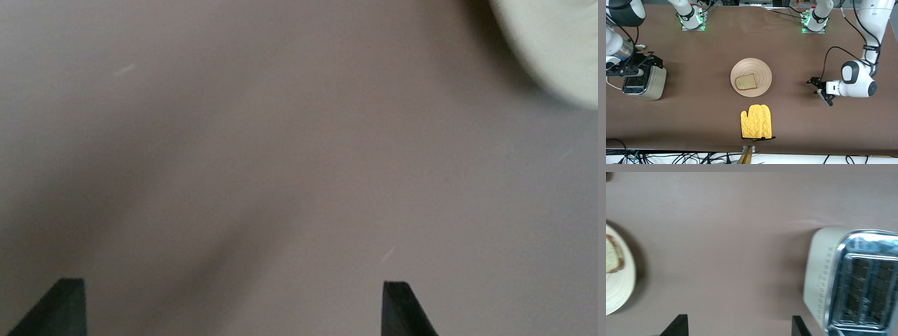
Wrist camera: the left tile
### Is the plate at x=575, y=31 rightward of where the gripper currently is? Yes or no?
yes

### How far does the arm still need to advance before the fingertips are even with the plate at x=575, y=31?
237 mm

